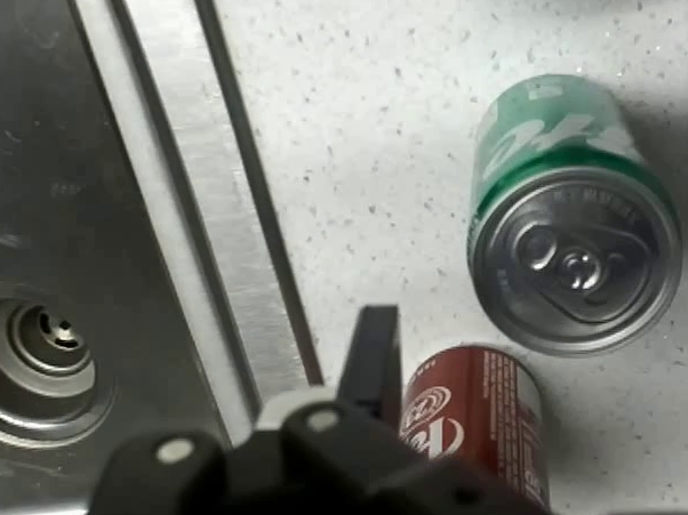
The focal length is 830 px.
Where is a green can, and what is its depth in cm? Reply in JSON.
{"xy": [575, 252], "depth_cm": 21.2}
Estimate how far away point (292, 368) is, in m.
0.346
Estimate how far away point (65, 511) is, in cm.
53.8
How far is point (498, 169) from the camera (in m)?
0.220
